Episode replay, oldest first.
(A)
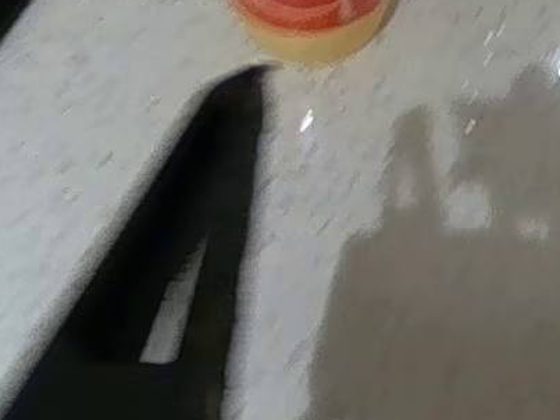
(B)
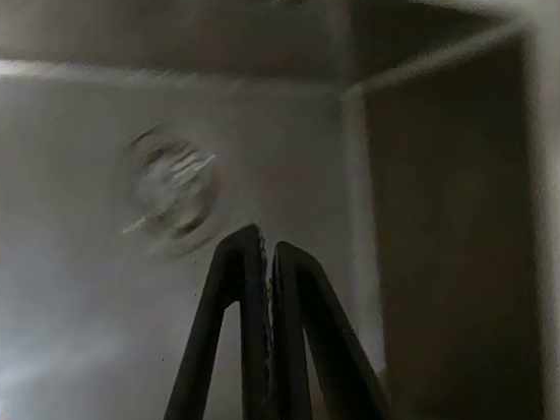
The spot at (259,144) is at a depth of 68.9cm.
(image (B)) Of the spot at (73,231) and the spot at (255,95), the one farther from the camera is the spot at (255,95).
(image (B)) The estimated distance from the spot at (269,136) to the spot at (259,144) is 1.6cm.
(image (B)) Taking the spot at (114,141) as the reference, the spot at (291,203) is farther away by 12.2cm.
